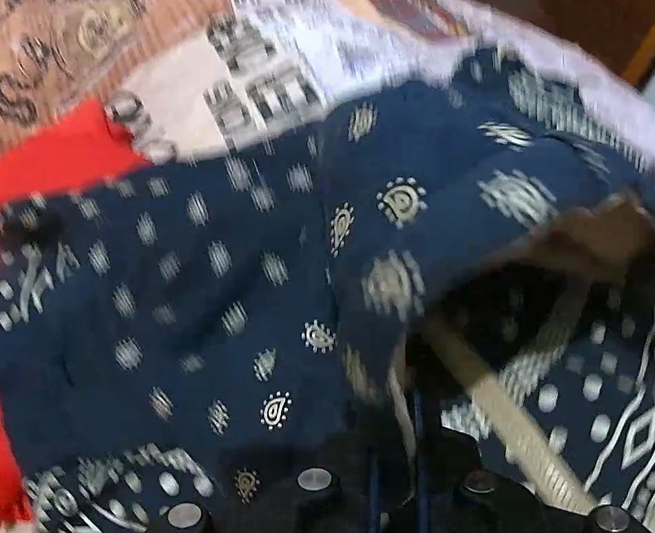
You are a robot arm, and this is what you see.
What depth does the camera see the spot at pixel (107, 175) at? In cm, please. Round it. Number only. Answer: 25
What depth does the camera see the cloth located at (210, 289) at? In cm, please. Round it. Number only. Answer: 20
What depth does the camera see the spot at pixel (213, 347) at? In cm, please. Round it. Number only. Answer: 18
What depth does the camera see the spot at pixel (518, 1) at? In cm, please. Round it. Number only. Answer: 170
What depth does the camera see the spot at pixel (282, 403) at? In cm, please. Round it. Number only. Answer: 16
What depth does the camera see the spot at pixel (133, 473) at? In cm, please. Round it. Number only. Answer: 16
